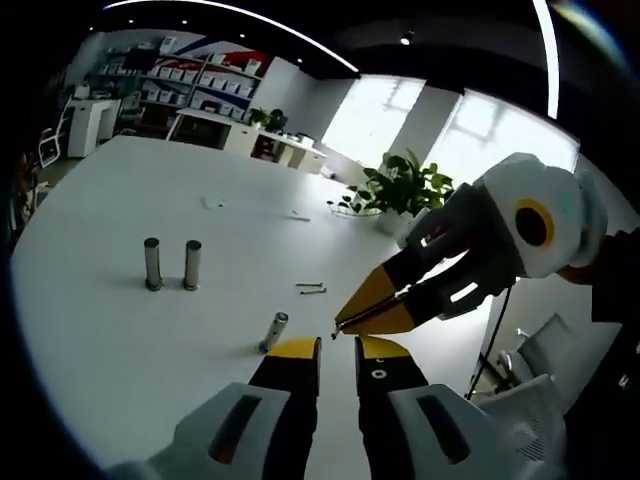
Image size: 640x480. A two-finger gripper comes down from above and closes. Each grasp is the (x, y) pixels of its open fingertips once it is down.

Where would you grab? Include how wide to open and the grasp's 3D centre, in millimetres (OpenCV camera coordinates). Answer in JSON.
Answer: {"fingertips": [[176, 262], [207, 266]], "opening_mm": 42, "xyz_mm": [-173, 26, 216]}

